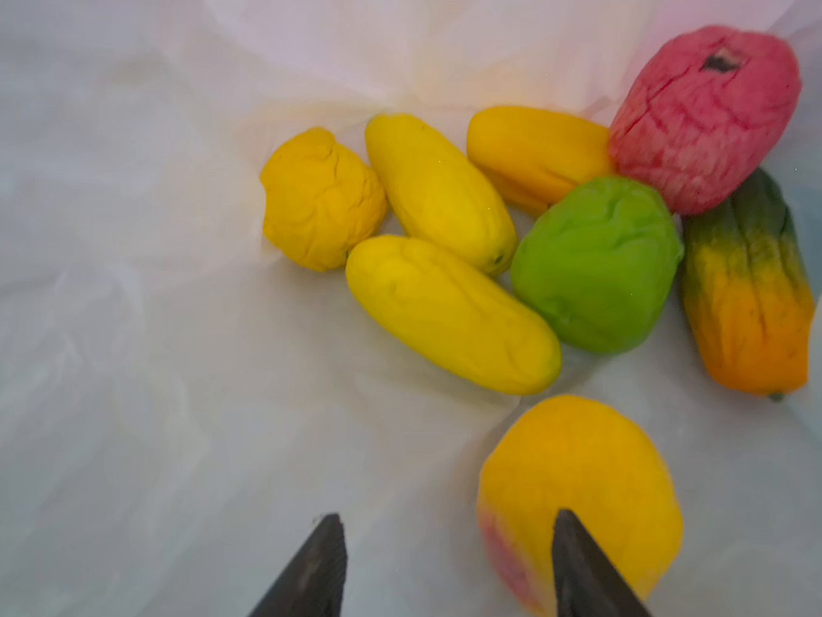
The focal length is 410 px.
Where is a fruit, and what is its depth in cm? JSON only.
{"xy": [444, 199], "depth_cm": 21.5}
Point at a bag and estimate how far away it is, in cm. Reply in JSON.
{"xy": [133, 394], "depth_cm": 22.4}
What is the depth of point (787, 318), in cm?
17.6
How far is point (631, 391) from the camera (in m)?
0.20
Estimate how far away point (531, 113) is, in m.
0.24
